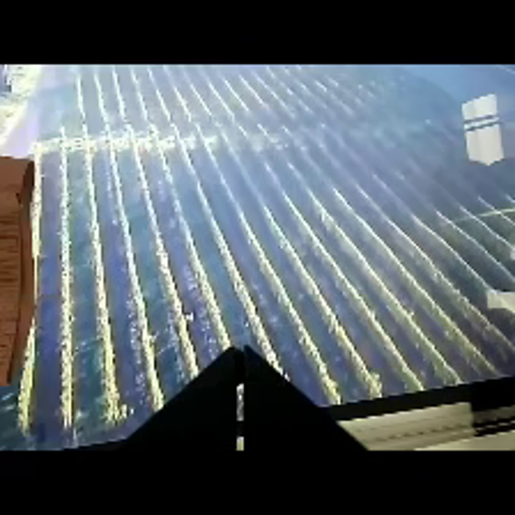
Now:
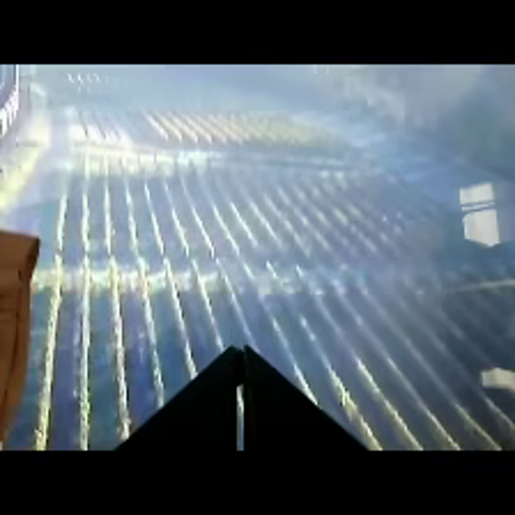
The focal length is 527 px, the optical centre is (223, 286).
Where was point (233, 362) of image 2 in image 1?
on the gripper
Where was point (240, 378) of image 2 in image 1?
on the gripper
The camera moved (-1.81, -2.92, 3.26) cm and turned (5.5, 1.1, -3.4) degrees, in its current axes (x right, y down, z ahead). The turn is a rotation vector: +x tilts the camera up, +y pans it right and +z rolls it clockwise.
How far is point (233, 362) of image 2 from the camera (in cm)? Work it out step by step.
In image 1: it moves with the camera, so can't triangulate
Depth ≈ 15.2 cm
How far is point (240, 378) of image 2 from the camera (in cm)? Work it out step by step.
In image 1: it moves with the camera, so can't triangulate
Depth ≈ 14.8 cm
